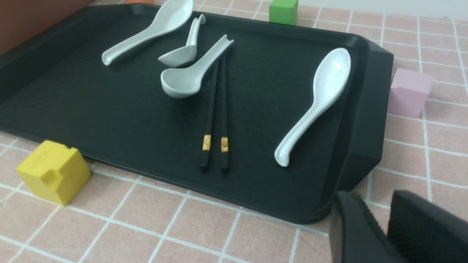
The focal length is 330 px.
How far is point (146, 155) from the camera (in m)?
0.314
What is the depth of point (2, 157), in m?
0.321
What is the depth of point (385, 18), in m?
0.496
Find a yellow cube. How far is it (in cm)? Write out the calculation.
Pixel: (54, 175)
Edge pixels: (33, 194), (77, 150)
Size in the image = √((77 - 33)² + (194 - 150)²) = 62 px
Physical size ≈ 5.4 cm
Depth = focal length × physical size / size in the image = 330 × 5.4 / 62 = 28.7 cm
